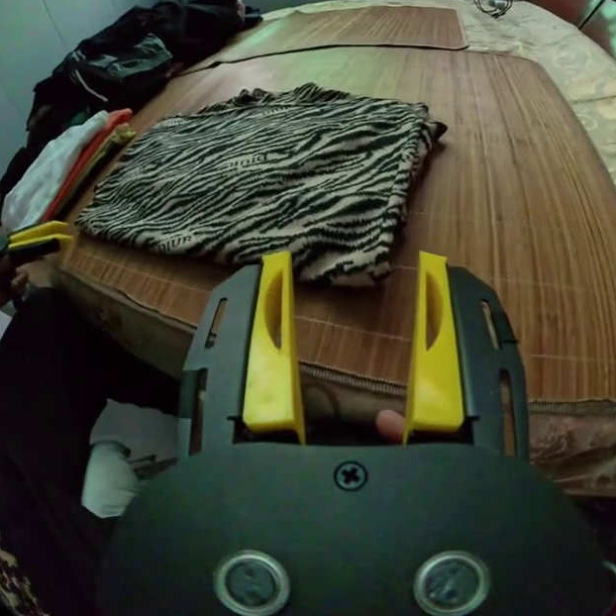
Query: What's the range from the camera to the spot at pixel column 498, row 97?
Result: Approximately 11.7 in
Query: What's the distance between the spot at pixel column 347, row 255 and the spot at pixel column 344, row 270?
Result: Approximately 0.8 in
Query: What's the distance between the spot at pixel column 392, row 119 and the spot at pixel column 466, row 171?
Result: Approximately 5.6 in
